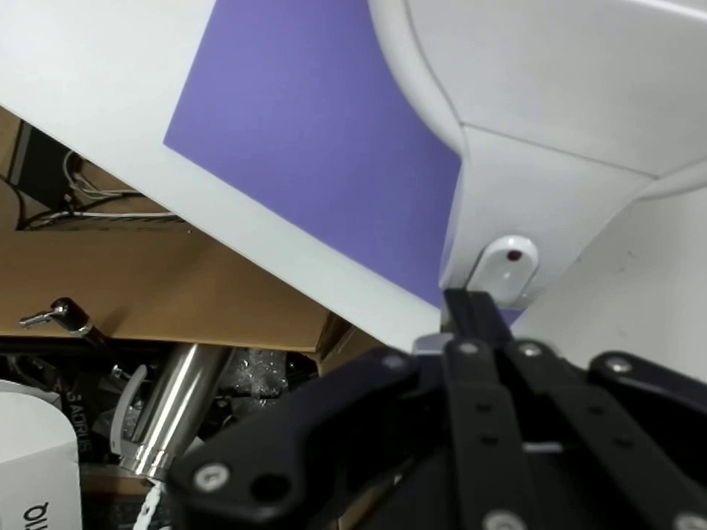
Query: Out of the open cardboard box @ (119, 287) and the switch @ (504, 276), which is closer in? Answer in a sentence.
Result: Between the open cardboard box @ (119, 287) and the switch @ (504, 276), the one more in the foreground is the switch.
Query: Compare pixel (0, 187) with pixel (322, 360): which one is closer to the camera? Answer in a sentence.
Result: Out of pixel (0, 187) and pixel (322, 360), closest to the camera is pixel (322, 360).
Query: is pixel (624, 97) more distant from the lens than pixel (630, 326)
Result: no
Query: distance from camera to pixel (273, 321) in centimetres? Answer in a sentence.
Result: In camera coordinates, pixel (273, 321) has a depth of 76.0 centimetres.
Query: Tell me the distance from the camera to pixel (244, 146). Give it in centimetres. Answer in a sentence.
Result: The estimated depth of pixel (244, 146) from the camera is 34.0 centimetres.
Query: Camera-to-pixel (268, 115) range in centimetres? Answer in a sentence.
Result: Judging by eye, pixel (268, 115) is 32.9 centimetres from the camera.
